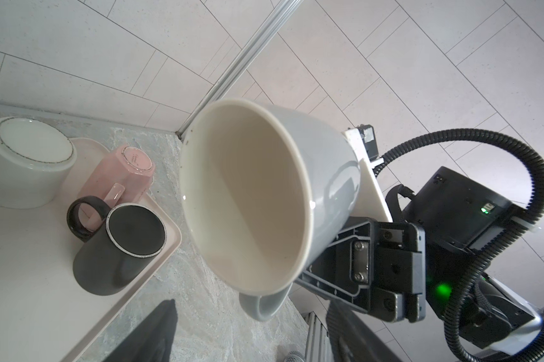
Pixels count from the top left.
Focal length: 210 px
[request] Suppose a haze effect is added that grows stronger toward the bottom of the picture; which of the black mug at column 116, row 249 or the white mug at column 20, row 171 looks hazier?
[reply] the black mug
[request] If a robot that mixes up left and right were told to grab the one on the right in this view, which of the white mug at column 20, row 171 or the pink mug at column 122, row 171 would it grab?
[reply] the white mug
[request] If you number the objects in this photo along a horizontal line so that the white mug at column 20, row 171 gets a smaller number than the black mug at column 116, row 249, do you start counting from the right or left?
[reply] left
